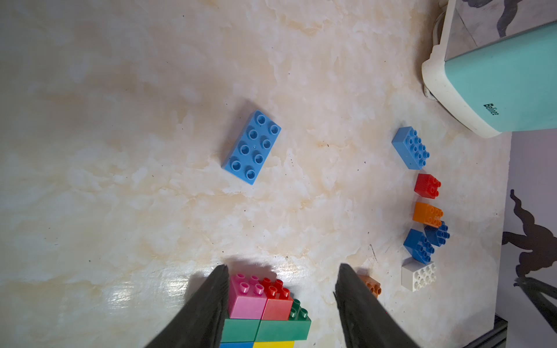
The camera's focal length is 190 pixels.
[request] To grasp the blue brick at pixel (246,158), what opening width is needed? Reply in plain English.
[reply] Close to 3.3 centimetres.
